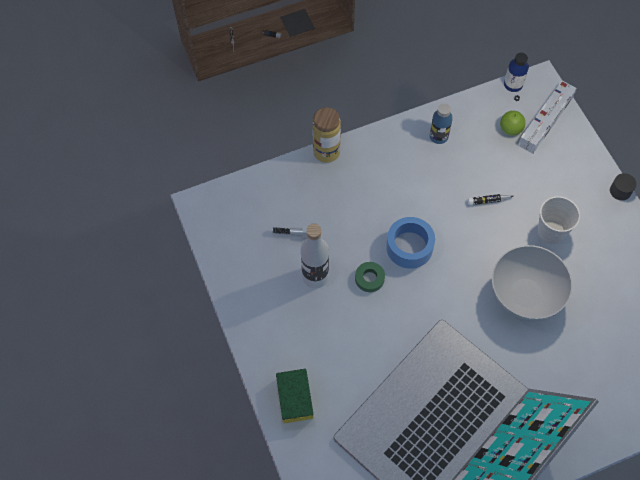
Depth reading at the marker at (487, 199)? In cm, please. Answer in JSON.
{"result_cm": 212}
From the camera, how far is the surface at (79, 47)? In cm, please. Answer in JSON.
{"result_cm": 344}
Let me know how far beyond the laptop at (458, 418) the surface at (56, 334) sits along the viewing direction. In cm, please. Answer in JSON.
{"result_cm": 104}
Where along the depth axis is the bottle at (314, 258), counting from the camera? In cm, please. Answer in JSON.
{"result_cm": 191}
